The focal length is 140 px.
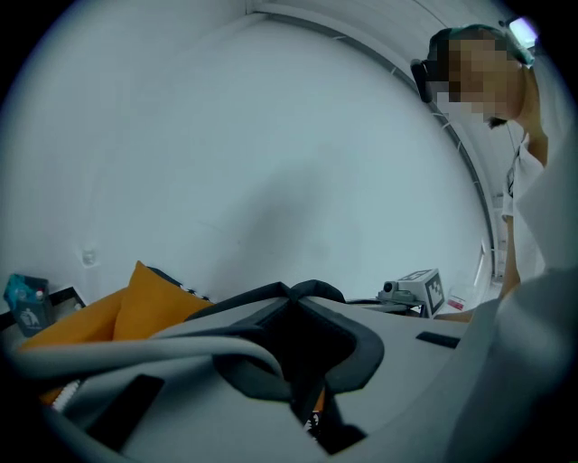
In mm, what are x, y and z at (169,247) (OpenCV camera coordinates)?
(-490, 68, 448)

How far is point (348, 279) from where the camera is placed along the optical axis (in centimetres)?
59.5

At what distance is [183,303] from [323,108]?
3.320 feet

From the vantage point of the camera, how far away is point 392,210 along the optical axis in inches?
24.94

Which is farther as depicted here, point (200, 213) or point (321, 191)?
point (321, 191)

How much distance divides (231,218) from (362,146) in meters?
0.71

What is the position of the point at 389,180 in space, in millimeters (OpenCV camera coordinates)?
(547, -276, 624)

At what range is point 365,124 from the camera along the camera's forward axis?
1.924 ft

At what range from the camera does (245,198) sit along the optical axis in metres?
0.50

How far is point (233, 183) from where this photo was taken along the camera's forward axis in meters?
0.49

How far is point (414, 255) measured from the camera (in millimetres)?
689

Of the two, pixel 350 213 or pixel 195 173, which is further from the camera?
pixel 350 213

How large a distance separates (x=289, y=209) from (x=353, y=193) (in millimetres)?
312

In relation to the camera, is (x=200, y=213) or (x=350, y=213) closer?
(x=200, y=213)

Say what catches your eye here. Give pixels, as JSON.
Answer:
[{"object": "orange cushion", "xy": [145, 294]}]

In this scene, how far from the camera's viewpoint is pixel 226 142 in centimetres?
47.4

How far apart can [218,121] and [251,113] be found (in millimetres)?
151

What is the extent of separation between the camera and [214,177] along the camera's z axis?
47.4cm
